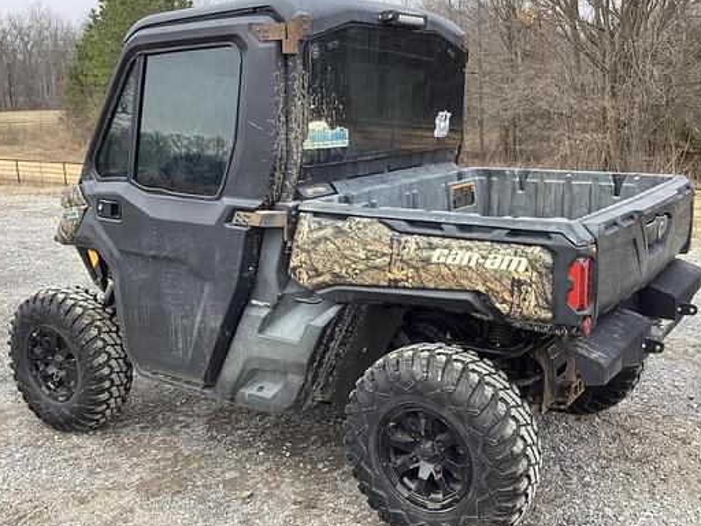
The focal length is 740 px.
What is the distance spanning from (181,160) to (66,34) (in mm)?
82997

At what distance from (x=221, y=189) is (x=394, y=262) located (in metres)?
1.01

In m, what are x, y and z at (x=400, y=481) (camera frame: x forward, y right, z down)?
(3.09, 0.21, 0.90)

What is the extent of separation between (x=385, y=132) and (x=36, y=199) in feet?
49.6

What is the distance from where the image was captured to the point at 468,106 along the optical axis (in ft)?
71.8

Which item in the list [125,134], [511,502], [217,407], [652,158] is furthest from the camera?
[652,158]

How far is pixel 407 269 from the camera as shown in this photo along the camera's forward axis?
2899mm

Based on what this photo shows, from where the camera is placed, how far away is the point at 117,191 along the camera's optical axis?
3861 millimetres

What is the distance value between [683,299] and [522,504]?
1.44 metres

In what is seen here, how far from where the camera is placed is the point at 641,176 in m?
4.22

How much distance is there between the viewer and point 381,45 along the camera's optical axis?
12.0 ft

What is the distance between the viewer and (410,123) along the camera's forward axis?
4038 millimetres

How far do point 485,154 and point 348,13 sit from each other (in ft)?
62.3

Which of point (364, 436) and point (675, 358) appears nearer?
point (364, 436)

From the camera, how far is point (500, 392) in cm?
286

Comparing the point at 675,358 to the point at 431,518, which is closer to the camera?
the point at 431,518

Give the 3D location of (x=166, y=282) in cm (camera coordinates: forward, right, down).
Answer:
(369, -91, 10)

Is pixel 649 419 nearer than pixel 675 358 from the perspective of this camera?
Yes

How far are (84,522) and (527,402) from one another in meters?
2.12

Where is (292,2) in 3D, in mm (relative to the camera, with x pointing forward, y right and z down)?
(3230, -255, -1142)

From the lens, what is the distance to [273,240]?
11.2 ft

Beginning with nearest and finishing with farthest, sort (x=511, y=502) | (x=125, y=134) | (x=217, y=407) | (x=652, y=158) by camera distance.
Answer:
(x=511, y=502) < (x=125, y=134) < (x=217, y=407) < (x=652, y=158)

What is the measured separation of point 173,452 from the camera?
405 cm
